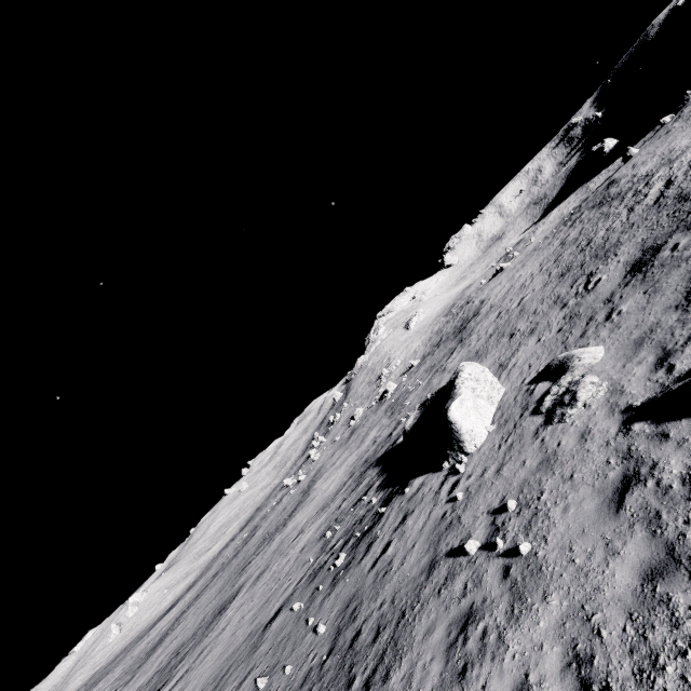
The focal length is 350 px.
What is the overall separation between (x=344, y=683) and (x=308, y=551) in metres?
12.9

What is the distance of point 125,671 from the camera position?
36375 mm

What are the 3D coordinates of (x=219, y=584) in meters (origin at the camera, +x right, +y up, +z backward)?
(-12.89, -24.51, -35.41)

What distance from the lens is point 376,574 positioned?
37.8 feet

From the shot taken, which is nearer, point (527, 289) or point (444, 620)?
point (444, 620)

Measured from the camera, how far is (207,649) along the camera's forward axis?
2019 centimetres

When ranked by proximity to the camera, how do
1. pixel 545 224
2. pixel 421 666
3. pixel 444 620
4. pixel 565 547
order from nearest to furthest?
pixel 565 547
pixel 421 666
pixel 444 620
pixel 545 224

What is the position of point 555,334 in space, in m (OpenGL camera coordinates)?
(10.30, 0.56, -16.95)

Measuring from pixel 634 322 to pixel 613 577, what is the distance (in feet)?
30.1

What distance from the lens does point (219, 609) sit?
26.3 m

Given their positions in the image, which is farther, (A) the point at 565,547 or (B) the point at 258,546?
(B) the point at 258,546

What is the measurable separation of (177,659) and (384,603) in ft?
78.7

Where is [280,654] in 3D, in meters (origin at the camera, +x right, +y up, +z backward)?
(-2.34, -11.07, -12.37)

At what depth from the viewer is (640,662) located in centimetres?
433

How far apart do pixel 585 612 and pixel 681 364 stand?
6.10 m

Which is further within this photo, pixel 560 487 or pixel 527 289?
pixel 527 289

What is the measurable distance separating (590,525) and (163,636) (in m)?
46.7

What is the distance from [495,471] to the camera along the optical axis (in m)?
10.8

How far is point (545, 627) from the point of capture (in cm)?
560

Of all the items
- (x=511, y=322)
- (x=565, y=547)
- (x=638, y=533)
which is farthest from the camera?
(x=511, y=322)

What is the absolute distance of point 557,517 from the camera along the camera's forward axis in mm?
7250

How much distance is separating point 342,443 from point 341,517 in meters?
30.7

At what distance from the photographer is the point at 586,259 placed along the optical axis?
22.9 metres
